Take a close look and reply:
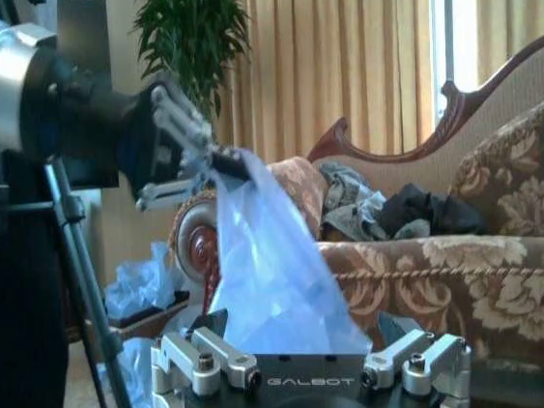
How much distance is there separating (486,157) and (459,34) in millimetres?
1152

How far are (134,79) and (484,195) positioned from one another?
2.53 meters

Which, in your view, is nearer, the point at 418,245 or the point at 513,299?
the point at 513,299

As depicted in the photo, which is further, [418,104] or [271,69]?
[271,69]

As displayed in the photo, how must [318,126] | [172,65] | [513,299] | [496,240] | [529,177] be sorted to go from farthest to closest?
[318,126] → [172,65] → [529,177] → [496,240] → [513,299]

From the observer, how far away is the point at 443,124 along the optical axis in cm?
167.2

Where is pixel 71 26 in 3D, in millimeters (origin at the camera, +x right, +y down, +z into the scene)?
(-1329, -880, 2158)

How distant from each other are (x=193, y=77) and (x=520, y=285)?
6.319 ft

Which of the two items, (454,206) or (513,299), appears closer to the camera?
(513,299)

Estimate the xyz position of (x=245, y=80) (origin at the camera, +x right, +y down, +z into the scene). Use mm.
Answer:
(-228, -818, 2842)

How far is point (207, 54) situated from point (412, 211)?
4.937 ft

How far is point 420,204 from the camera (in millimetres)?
1261

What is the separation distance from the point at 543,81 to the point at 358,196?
96.8 cm

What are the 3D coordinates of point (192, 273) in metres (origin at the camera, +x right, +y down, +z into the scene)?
(-0.287, 0.190, 1.154)

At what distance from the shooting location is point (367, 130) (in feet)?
7.97

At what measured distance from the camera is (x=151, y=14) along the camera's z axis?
2114mm

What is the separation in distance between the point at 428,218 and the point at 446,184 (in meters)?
0.46

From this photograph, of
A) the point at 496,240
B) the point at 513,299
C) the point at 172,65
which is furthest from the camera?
the point at 172,65

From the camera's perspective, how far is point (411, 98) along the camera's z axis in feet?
7.29

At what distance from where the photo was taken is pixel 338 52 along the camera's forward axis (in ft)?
8.11

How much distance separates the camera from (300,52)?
2613 millimetres

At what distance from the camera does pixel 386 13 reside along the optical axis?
2280mm

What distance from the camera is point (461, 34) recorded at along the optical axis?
211.6cm
